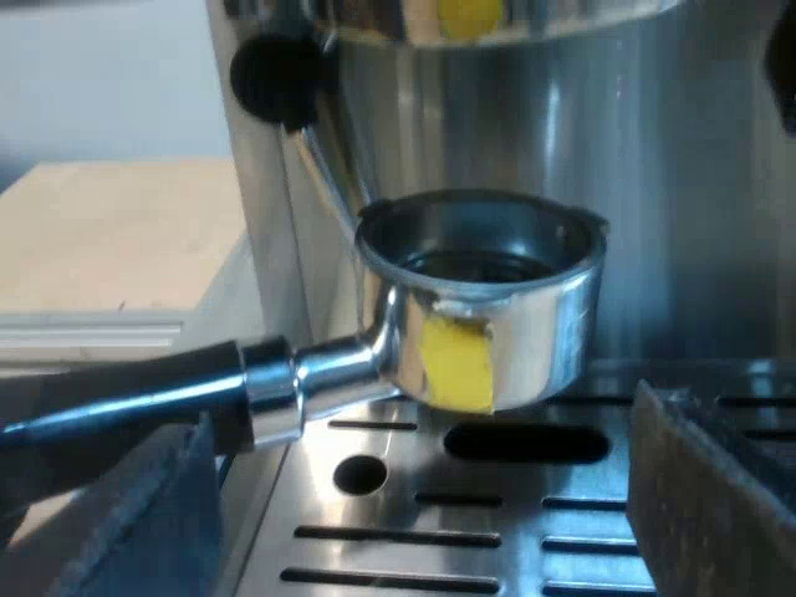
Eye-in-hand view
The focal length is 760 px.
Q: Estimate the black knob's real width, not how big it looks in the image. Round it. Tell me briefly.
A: The width of the black knob is 3 cm.
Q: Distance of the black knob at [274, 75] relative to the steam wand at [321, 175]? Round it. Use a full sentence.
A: Taking depth into account, the steam wand and the black knob are 4 cm apart.
